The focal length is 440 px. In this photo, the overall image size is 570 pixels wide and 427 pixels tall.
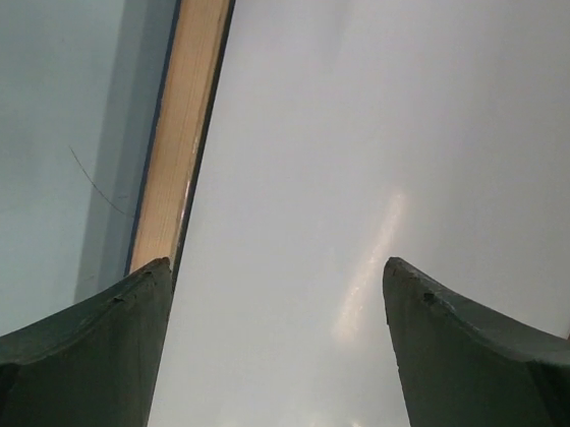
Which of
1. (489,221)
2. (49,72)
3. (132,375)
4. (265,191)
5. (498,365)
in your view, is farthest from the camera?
(489,221)

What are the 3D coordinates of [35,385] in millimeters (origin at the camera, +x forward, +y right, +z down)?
(68, -39, 27)

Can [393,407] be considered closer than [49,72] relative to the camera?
No

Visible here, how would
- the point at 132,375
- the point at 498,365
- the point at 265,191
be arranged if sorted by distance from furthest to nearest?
the point at 265,191
the point at 132,375
the point at 498,365

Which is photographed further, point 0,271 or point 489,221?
point 489,221

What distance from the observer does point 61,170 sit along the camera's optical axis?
0.580ft

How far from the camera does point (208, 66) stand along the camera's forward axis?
17.0cm

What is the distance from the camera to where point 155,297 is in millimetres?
131

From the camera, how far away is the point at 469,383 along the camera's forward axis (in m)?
0.083

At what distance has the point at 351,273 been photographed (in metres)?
0.245

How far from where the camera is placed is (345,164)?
22.5cm

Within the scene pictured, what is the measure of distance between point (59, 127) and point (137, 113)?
0.101 feet

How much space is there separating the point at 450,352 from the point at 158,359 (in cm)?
8.8

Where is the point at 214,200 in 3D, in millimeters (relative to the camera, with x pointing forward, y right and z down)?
(204, -33, -6)

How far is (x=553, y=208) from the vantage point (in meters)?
0.291

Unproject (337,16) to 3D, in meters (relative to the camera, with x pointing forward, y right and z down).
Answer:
(0.203, 0.024, -0.091)

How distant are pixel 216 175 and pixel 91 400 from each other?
0.127m

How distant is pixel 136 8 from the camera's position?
0.172 metres

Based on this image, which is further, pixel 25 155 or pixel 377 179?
pixel 377 179

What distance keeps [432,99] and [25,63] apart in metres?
0.190

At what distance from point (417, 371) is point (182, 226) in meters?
0.113

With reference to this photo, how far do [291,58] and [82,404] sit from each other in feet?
0.538

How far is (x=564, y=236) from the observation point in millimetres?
301
